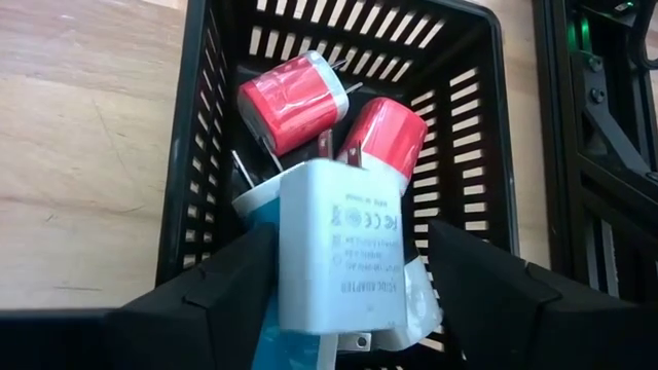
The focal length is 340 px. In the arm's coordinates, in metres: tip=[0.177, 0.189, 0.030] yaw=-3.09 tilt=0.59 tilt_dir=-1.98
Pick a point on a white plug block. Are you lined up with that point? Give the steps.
White plug block: at (339, 247)
Spot straight below the gripper: (359, 240)
Offset right in the picture ≈ -0.010 m
Offset up in the picture ≈ -0.002 m
Picture right, in the arm's axes = (cos(yaw), sin(yaw)) = (cos(-3.09), sin(-3.09)) = (-0.999, -0.052)
Picture up, in the arm's axes = (-sin(yaw), cos(yaw)) = (0.052, -0.999)
Move = offset right * picture right + offset up * picture up = -0.010 * (-0.999, -0.052) + (-0.002) * (0.052, -0.999) = (0.010, 0.003) m
New position = tip + move = (0.177, 0.189) + (0.010, 0.003) = (0.187, 0.192) m
Length of the move = sqrt(0.010^2 + 0.003^2) = 0.010 m
Lined up (within 0.02 m)? 0.010 < 0.02, so yes
